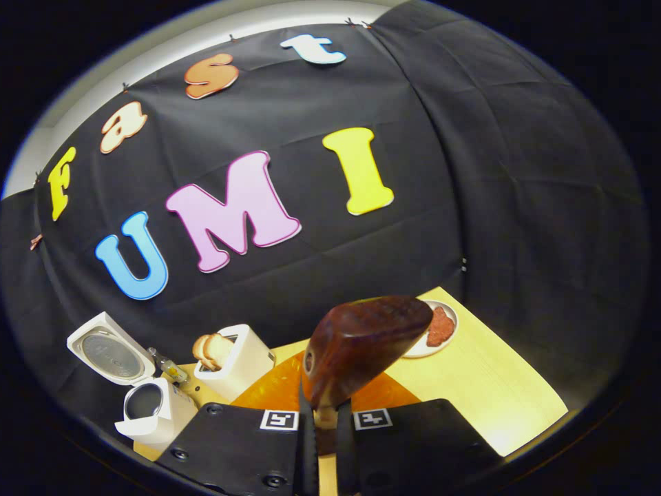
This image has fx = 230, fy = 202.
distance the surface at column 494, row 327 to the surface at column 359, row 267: 710 mm
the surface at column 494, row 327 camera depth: 712 mm
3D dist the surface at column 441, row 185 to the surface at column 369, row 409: 837 mm
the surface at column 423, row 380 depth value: 341 mm
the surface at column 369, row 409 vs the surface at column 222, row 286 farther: the surface at column 222, row 286
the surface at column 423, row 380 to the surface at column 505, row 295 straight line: 587 mm
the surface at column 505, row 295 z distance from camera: 639 mm
